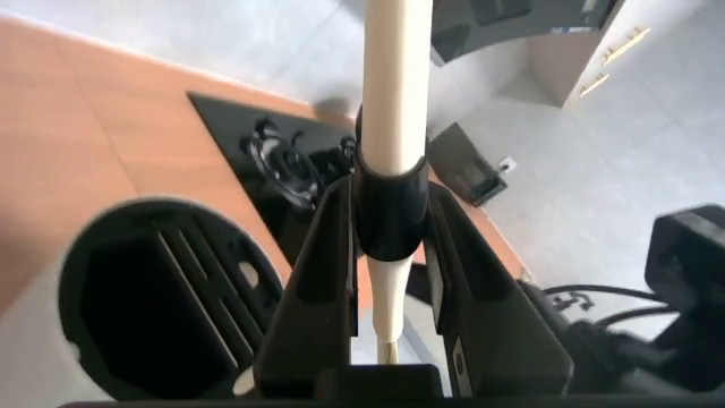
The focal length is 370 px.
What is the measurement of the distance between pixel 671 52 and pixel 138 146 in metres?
2.026

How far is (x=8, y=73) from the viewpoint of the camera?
0.425 m

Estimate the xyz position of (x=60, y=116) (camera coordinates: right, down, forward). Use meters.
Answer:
(-0.373, -0.114, 0.448)

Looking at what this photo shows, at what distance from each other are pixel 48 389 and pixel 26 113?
1.281 feet

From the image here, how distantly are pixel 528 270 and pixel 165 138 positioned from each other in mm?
1809

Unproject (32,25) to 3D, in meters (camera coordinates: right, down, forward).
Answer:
(-0.438, -0.242, 0.482)

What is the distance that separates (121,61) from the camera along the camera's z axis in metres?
0.586

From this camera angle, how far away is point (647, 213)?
166.6 cm

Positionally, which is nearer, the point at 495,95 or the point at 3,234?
the point at 3,234

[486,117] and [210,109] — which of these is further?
[486,117]

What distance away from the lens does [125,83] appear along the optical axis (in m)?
0.570

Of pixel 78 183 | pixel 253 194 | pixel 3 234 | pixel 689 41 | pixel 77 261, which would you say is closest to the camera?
pixel 77 261

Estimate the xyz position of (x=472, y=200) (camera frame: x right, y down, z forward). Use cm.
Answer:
(54.5, -4.5, 185.0)

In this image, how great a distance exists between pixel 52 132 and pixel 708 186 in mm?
2168

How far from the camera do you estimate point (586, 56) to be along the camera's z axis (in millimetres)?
1220

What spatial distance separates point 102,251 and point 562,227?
6.496 ft

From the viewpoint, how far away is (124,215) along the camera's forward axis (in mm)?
211

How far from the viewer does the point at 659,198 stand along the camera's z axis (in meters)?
1.648

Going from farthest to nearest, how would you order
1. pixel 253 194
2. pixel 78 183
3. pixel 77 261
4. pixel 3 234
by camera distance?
pixel 253 194 → pixel 78 183 → pixel 3 234 → pixel 77 261

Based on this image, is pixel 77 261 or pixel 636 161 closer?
pixel 77 261

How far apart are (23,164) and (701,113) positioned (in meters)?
2.167

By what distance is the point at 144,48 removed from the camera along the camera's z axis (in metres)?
0.638

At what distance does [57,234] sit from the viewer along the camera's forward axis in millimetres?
368
